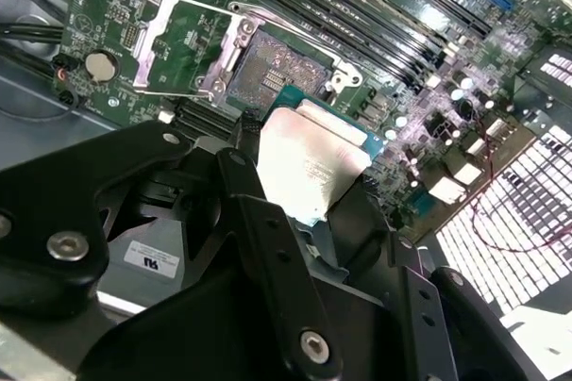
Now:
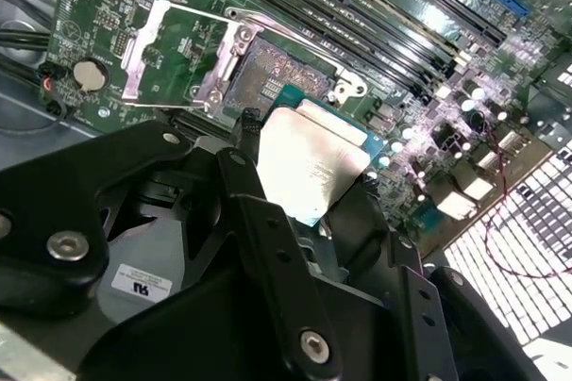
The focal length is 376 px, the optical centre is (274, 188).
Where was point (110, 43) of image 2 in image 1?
[121, 36]
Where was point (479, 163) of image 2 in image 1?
[468, 150]
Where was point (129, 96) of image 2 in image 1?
[140, 84]
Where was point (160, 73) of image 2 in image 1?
[168, 64]
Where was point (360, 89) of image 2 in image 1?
[355, 79]
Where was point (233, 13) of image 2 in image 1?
[236, 7]
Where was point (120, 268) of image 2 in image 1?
[131, 244]
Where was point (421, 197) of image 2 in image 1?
[414, 183]
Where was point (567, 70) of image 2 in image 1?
[549, 60]
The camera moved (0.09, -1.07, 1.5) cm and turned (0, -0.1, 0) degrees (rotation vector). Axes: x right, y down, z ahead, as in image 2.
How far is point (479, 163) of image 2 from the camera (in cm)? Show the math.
Match in image 1: (468, 150)
Lens distortion: small
Without the rotation = (468, 150) rotated by (0, 0.1, 0) degrees = (469, 150)
Disparity in y = 150 − 163 = -13 px
Pixels from centre = 150 − 188 = -38 px
Depth = (focal length × move down − pixels from centre × move ahead) ÷ disparity = (376 × (-1.07) − (-38) × 1.5) ÷ (-13) = (-402.32 − (-57)) ÷ (-13) = -345.32 ÷ (-13) = 26.6 cm
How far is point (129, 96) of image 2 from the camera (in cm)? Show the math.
Match in image 1: (140, 84)
Lens distortion: small
Without the rotation = (140, 84) rotated by (0, 0.1, 0) degrees = (141, 84)
Disparity in x = 141 − 129 = 12 px
Pixels from centre = 141 − 274 = -133 px
Depth = (focal length × move right − pixels from centre × move ahead) ÷ disparity = (376 × 0.09 − (-133) × 1.5) ÷ 12 = (33.84 − (-199.5)) ÷ 12 = 233.34 ÷ 12 = 19.4 cm
